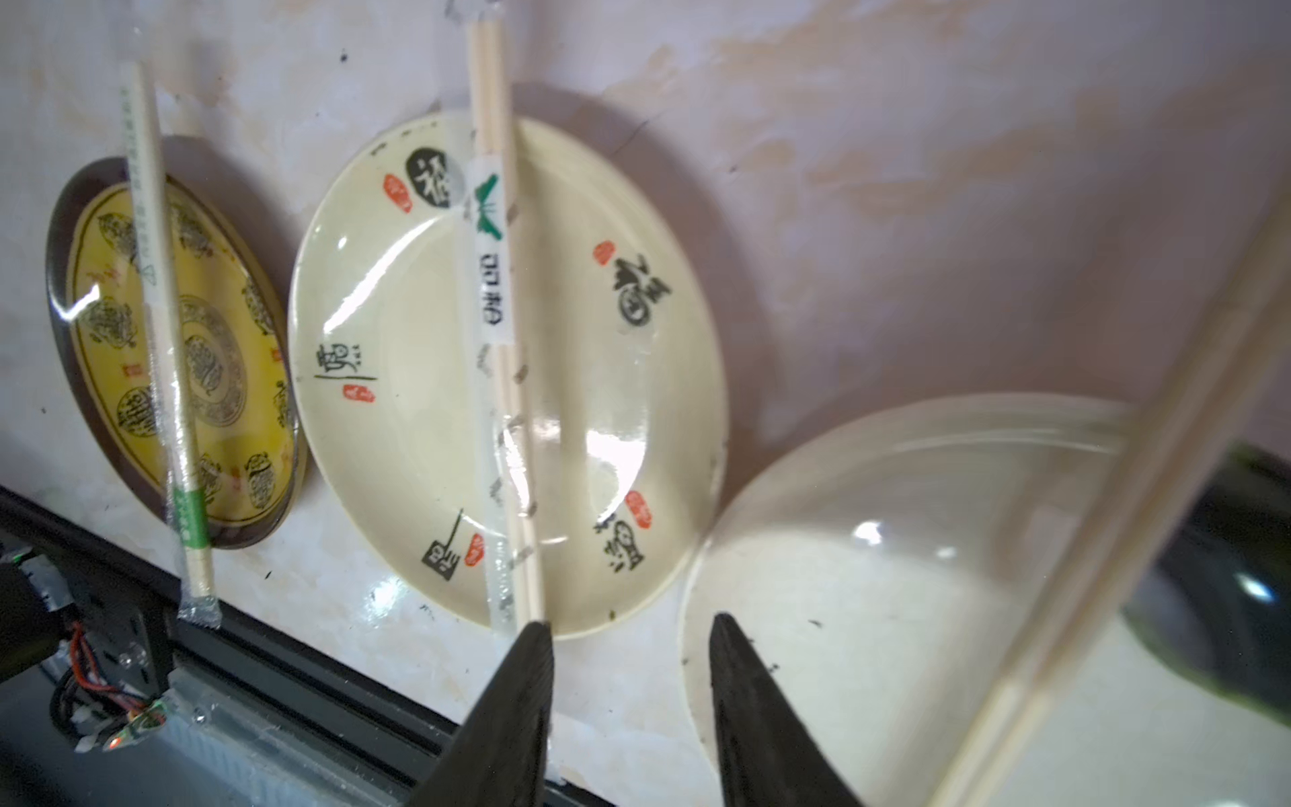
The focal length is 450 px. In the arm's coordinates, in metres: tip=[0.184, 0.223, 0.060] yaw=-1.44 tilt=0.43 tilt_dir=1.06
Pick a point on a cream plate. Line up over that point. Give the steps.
Cream plate: pixel (625, 362)
Going straight down, the gripper lands at: (674, 557)
Error right in the picture ≈ -0.020 m
Error up in the picture ≈ 0.049 m
Picture right, in the arm's axes = (cos(yaw), sin(yaw)) = (cos(-1.44), sin(-1.44)) = (0.130, -0.991)
Picture up, in the arm's axes = (-sin(yaw), cos(yaw)) = (0.991, 0.130)
Move = error right * picture right + error up * picture up = -0.020 * (0.130, -0.991) + 0.049 * (0.991, 0.130) = (0.046, 0.026) m
Target = tip + move = (0.184, 0.223) + (0.046, 0.026) = (0.230, 0.249) m
Distance to move = sqrt(0.046^2 + 0.026^2) = 0.053 m
Lined up already (within 0.02 m)? 0.053 >= 0.02, so no
